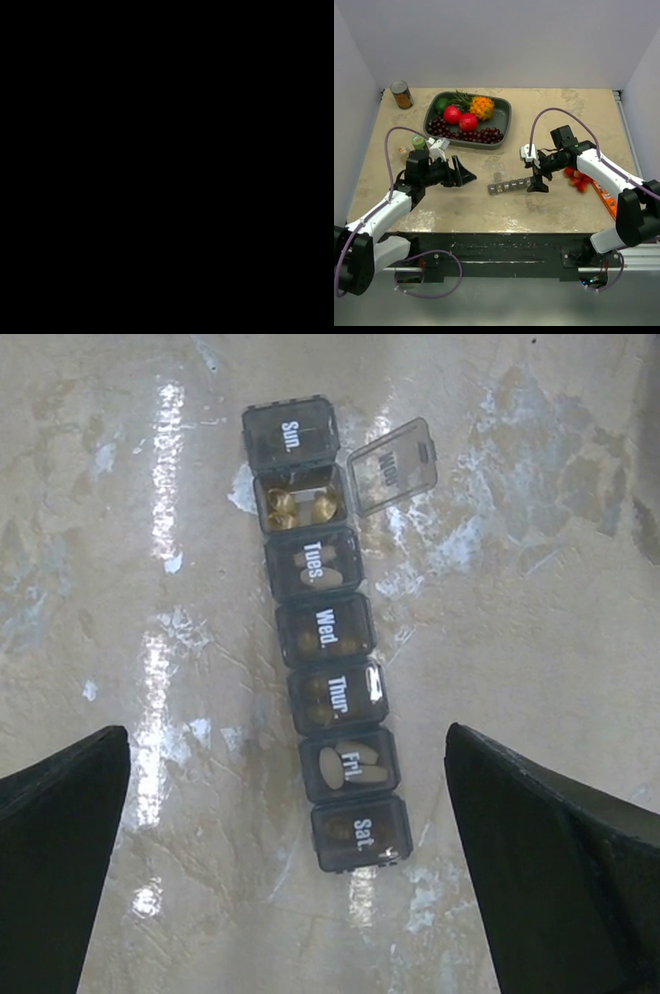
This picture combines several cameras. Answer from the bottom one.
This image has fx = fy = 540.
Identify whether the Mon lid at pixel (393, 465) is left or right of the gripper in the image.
My answer: right.

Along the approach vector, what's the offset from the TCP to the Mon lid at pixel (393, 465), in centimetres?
About 14.7 centimetres, forward only.

